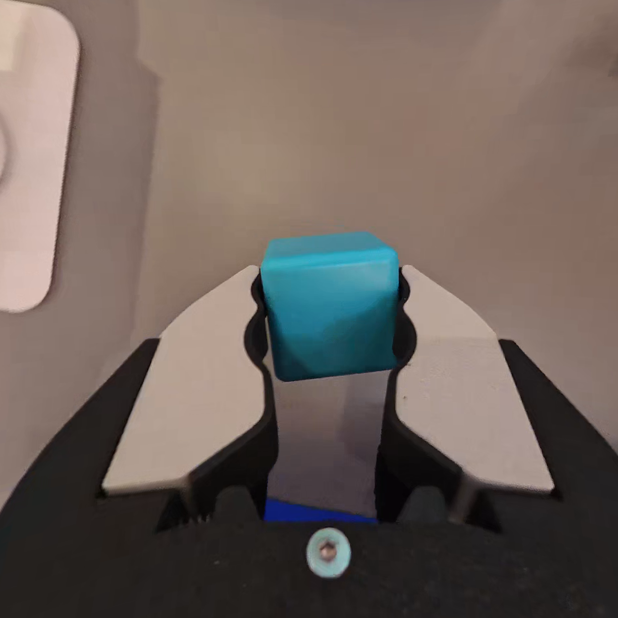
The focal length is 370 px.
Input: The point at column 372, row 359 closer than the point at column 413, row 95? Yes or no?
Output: Yes
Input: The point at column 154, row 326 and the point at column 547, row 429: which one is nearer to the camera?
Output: The point at column 547, row 429
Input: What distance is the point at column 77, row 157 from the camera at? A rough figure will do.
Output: Approx. 11 in
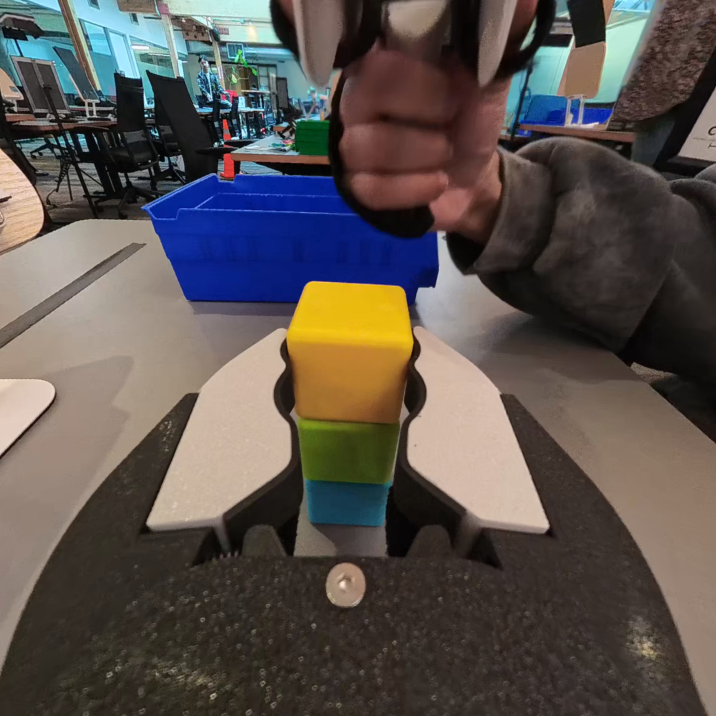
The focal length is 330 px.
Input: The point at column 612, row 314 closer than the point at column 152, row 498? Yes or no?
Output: No
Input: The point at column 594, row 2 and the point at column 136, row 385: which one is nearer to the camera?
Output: The point at column 136, row 385
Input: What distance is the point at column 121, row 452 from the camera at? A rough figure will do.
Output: Approx. 8 in
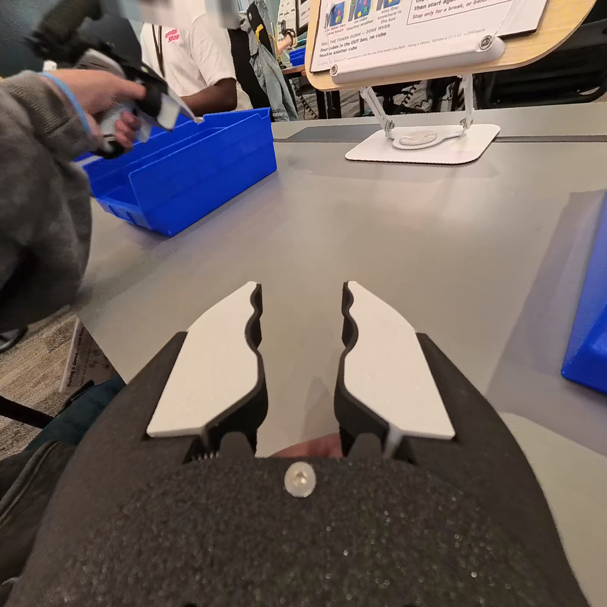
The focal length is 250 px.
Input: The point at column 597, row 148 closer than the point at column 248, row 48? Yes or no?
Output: Yes
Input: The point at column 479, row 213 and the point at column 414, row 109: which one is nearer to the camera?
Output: The point at column 479, row 213
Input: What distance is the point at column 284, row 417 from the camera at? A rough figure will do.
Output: Approx. 7 in
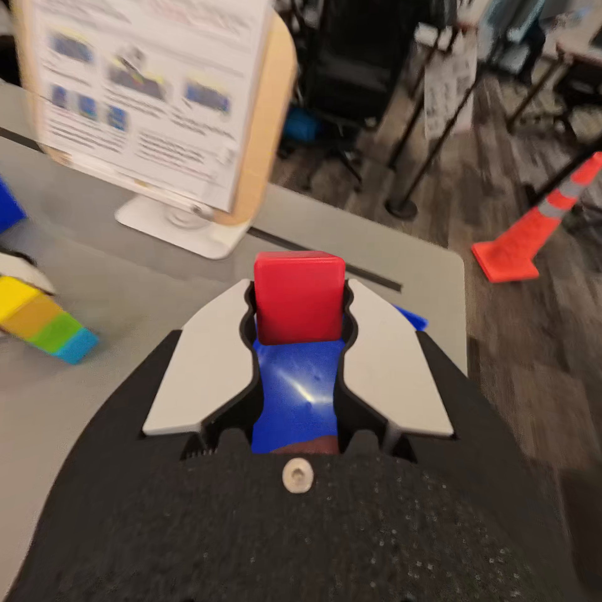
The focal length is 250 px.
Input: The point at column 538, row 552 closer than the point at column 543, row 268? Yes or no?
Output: Yes
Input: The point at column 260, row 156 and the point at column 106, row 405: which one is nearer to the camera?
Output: The point at column 106, row 405
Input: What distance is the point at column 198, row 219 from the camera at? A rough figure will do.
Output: Approx. 20 in
